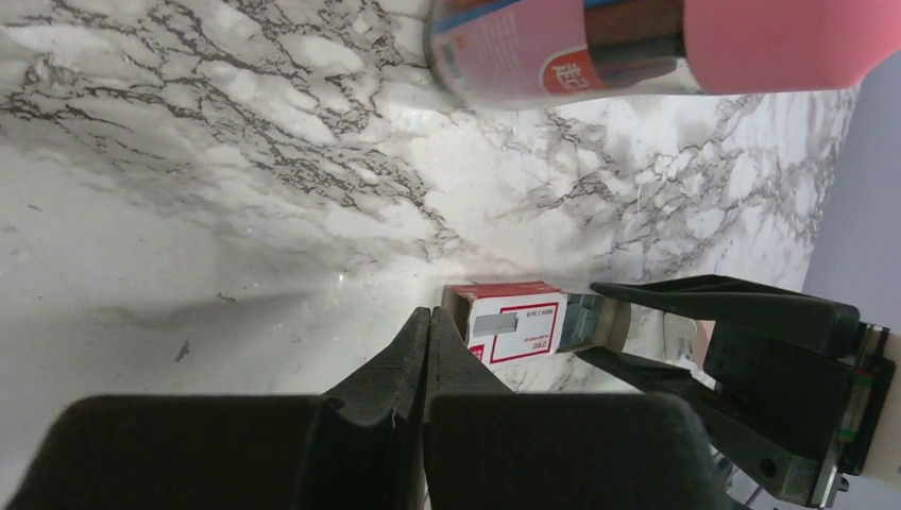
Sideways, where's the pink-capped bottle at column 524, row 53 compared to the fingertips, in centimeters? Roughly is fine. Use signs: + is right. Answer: 3
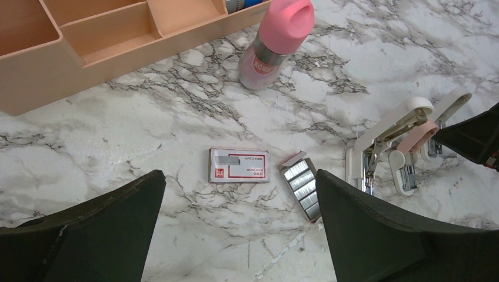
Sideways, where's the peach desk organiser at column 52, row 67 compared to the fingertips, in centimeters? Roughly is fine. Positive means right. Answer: -16
